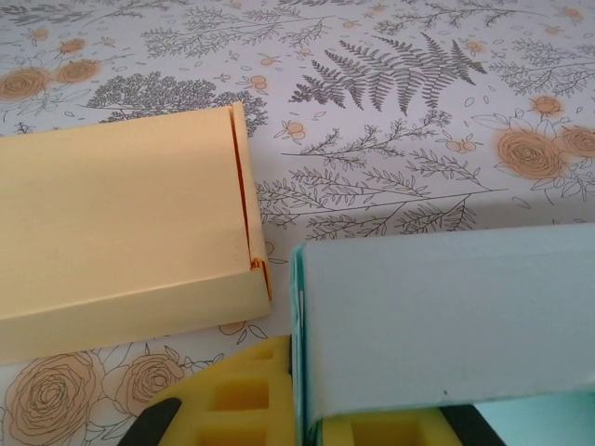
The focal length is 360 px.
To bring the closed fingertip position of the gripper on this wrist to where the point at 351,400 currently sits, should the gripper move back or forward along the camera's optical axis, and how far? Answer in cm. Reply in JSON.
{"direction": "back", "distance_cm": 3.4}

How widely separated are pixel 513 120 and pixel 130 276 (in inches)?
10.19

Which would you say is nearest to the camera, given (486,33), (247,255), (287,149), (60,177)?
(247,255)

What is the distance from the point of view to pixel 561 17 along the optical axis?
12.83 inches

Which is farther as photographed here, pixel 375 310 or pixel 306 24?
pixel 306 24

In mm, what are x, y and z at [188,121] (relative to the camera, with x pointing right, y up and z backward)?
(-58, 53, -187)

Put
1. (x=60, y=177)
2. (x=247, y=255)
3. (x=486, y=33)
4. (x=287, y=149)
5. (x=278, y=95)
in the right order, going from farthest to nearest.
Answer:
(x=486, y=33) > (x=278, y=95) > (x=287, y=149) > (x=60, y=177) > (x=247, y=255)

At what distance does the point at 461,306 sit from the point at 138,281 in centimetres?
11.5

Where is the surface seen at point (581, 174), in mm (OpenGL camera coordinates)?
(175, 31, -224)

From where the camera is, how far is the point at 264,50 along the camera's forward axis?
296 millimetres

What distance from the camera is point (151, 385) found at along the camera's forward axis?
15.6 cm

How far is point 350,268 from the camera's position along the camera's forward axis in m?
0.075

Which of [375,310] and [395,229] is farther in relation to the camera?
[395,229]

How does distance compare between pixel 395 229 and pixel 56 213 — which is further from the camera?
pixel 395 229

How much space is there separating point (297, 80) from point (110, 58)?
0.506ft

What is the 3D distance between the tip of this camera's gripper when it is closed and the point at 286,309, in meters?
0.082

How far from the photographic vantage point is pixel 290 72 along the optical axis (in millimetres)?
280

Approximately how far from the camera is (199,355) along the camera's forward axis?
0.163 m

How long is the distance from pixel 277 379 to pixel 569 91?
314 mm

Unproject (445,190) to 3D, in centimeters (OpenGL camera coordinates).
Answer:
(8.7, 1.9, -21.6)

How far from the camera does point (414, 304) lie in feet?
0.226

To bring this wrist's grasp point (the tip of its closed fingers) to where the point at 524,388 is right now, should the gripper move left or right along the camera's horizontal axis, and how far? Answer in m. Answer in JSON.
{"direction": "right", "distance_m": 0.034}

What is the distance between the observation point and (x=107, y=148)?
17.6 centimetres

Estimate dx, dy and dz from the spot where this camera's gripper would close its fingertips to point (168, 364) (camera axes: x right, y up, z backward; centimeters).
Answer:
(-6.1, -2.9, -6.7)

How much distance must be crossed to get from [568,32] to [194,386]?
1.322ft

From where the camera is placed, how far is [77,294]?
134mm

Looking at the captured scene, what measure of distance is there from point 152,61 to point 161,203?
0.186 metres
